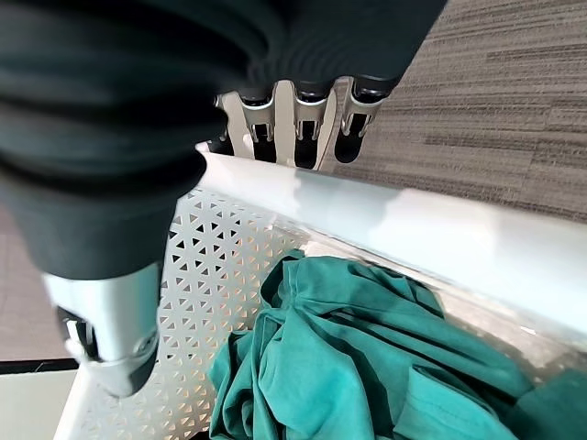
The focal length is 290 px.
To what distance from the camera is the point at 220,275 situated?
0.732 feet

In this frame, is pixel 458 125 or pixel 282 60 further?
pixel 458 125

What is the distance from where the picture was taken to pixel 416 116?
64.9cm

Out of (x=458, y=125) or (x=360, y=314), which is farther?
(x=458, y=125)

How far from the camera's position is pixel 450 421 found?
0.126m

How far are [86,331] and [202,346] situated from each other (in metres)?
0.181

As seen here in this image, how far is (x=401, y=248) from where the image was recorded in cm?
8.1

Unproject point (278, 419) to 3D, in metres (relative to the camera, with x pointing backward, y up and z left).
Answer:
(-0.172, -0.110, 0.001)

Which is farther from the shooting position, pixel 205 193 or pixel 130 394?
pixel 205 193

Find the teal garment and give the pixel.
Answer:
[348,357]

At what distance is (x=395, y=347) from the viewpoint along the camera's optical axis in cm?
15.5

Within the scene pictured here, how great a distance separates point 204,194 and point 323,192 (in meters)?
0.118

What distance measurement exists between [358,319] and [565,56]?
0.655 m

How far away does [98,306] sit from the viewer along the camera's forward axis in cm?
6.3

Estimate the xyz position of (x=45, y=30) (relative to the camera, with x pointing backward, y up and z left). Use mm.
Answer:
(-33, 24, 27)

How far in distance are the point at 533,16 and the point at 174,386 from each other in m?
0.828

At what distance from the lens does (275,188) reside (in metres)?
0.113

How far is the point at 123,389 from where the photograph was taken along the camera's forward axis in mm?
82
